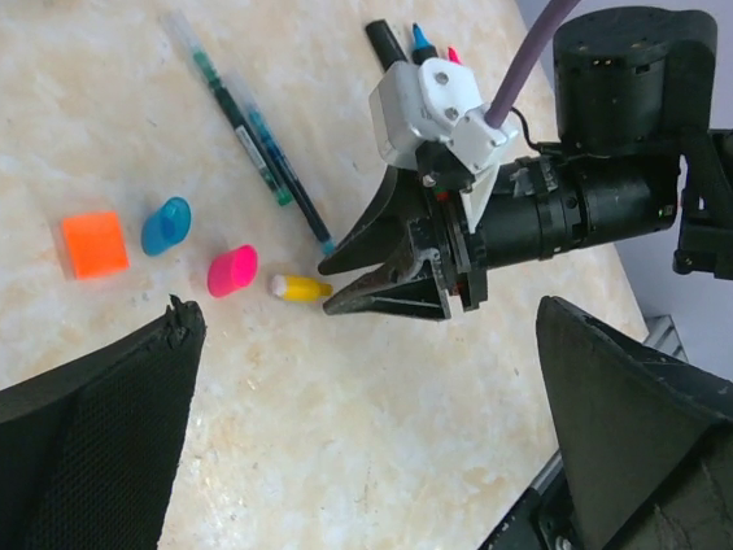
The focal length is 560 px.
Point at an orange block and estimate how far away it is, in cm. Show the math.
Pixel: (91, 231)
Edges: (89, 215), (101, 276)
Size in the image = √((101 - 89)² + (276 - 215)²) = 62 px
Real size ≈ 3.1 cm
Distance = focal length × real size / size in the image = 560 × 3.1 / 62 = 28.0 cm
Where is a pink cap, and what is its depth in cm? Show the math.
Pixel: (232, 271)
Edges: (207, 282), (257, 259)
Size in the image = √((257 - 207)² + (282 - 259)²) = 55 px
Real size ≈ 3.3 cm
Distance = focal length × real size / size in the image = 560 × 3.3 / 55 = 33.6 cm
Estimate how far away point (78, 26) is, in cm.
31.9
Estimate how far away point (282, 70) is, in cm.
41.3
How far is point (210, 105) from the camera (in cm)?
36.5
